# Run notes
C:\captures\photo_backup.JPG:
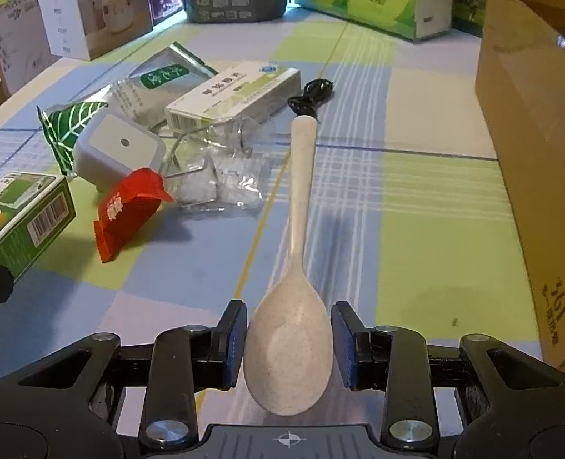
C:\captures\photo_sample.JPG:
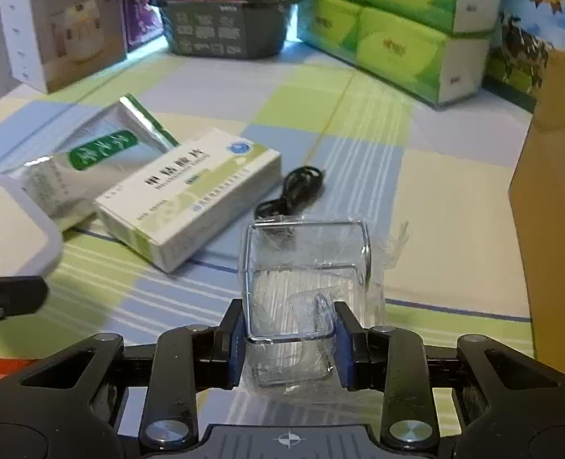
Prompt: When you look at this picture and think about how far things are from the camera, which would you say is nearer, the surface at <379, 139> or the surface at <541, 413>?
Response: surface at <541, 413>

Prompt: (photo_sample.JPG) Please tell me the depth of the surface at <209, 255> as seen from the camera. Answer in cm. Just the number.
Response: 26.4

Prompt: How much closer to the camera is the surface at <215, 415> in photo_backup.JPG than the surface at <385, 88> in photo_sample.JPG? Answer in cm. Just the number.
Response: 28.6

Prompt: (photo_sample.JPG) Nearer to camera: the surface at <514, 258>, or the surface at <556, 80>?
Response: surface at <556, 80>

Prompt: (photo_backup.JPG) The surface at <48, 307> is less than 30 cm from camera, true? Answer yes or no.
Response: Yes.

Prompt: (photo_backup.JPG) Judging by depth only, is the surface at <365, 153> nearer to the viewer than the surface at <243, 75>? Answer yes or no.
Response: Yes.

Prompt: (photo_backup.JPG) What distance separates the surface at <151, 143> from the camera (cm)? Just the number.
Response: 31.3

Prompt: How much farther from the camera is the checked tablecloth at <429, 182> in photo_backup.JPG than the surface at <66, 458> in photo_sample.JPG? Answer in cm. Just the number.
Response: 25.0

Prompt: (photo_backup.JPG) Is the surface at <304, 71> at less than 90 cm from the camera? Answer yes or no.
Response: Yes.

